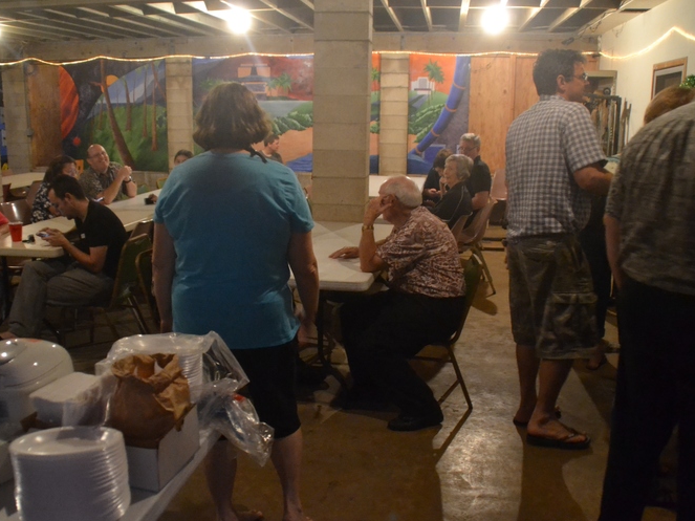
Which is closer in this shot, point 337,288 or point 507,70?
point 337,288

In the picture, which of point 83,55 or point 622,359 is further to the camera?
point 83,55

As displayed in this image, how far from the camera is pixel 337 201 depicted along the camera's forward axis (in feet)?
17.6

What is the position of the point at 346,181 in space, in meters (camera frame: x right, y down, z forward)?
(-0.01, -0.63, 5.30)

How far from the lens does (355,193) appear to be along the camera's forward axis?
209 inches

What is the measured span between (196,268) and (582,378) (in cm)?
283

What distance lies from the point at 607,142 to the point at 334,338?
6.56m

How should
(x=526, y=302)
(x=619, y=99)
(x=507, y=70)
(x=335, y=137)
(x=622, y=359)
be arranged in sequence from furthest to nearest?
1. (x=507, y=70)
2. (x=619, y=99)
3. (x=335, y=137)
4. (x=526, y=302)
5. (x=622, y=359)

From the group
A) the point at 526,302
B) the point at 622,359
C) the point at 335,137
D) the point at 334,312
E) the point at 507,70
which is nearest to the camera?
the point at 622,359

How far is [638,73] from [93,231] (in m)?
7.05

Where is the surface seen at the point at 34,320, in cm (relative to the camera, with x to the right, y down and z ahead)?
(-184, 35, 383)

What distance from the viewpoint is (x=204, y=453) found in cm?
150

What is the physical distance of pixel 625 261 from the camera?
76.0 inches

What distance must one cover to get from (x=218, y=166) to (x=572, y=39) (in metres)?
9.82

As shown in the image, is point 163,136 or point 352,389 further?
point 163,136

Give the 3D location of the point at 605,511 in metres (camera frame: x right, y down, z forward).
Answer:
(0.77, 0.75, 2.02)

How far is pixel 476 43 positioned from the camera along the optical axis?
1067cm

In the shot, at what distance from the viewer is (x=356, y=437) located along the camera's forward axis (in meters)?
3.22

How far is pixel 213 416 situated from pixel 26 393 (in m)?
0.42

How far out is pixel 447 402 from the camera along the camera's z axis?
3.66 meters

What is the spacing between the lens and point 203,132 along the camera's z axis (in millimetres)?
1933

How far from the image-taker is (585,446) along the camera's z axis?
3119 mm

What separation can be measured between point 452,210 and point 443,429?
91.6 inches
